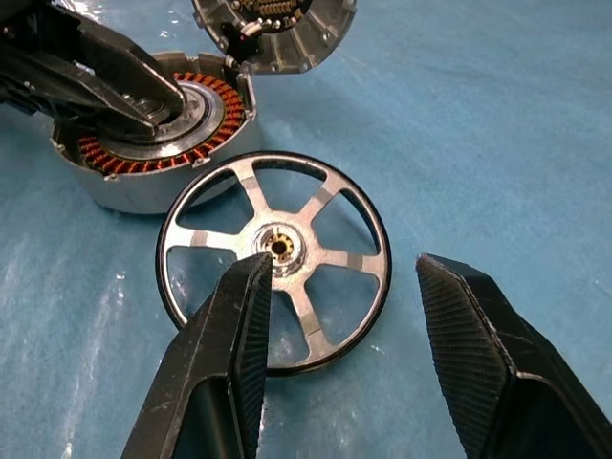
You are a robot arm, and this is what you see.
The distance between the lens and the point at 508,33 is 262mm.
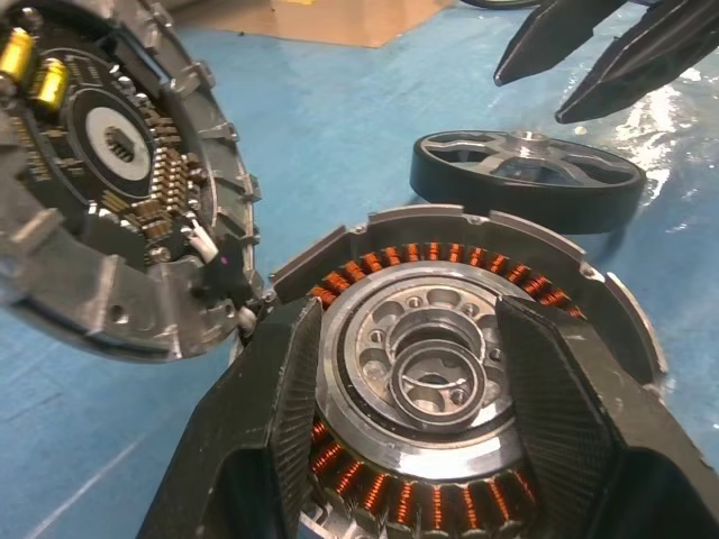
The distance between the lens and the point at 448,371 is 102mm.
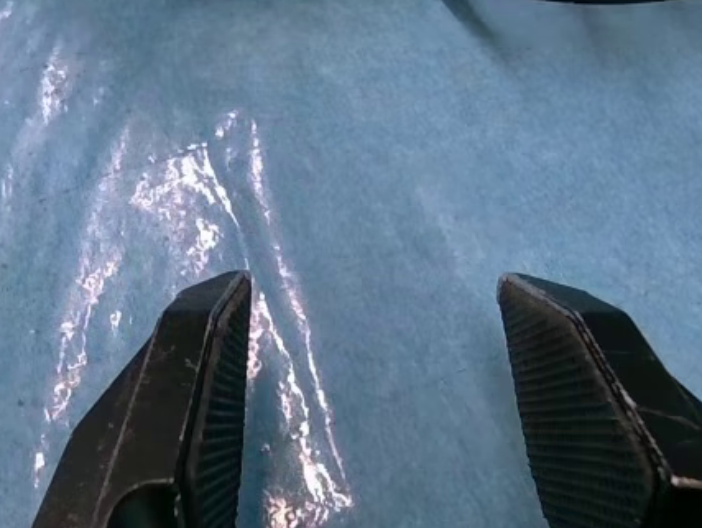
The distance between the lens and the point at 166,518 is 62mm.
